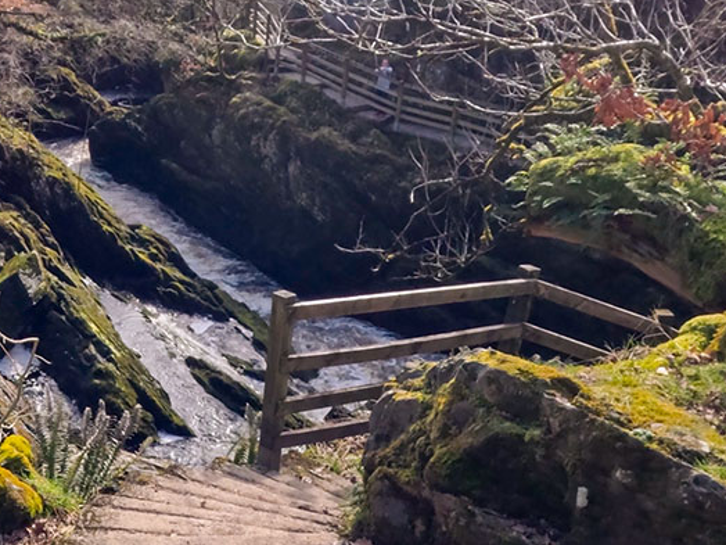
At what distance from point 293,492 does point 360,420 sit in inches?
48.9

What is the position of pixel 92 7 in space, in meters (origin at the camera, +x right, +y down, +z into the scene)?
(-6.85, -6.69, 21.06)

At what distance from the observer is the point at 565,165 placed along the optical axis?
7608 millimetres

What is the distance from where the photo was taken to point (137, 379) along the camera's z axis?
41.9ft

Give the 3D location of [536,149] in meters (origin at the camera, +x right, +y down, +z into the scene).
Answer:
(1.72, -1.23, 8.95)

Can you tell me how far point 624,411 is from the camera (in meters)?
3.71

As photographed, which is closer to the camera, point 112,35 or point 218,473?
point 218,473

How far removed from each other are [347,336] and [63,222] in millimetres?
6026

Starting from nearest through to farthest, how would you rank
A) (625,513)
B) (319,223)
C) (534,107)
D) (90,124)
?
(625,513), (534,107), (319,223), (90,124)

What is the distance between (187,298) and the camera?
15.9 metres

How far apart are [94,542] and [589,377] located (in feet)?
8.71

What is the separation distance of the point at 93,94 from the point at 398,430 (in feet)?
67.7

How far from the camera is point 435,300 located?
667cm

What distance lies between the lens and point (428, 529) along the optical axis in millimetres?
4195

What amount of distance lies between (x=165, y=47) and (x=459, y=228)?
1030cm

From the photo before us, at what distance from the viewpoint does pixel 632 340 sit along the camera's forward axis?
7.34 m

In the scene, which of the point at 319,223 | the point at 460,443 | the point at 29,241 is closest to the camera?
the point at 460,443

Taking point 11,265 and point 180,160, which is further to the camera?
point 180,160

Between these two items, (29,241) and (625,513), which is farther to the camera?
(29,241)

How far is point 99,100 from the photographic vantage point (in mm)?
23036

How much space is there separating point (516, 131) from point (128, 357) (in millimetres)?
6723

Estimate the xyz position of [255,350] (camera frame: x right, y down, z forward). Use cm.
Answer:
(-198, 142, 1540)

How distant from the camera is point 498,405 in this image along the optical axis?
406 cm
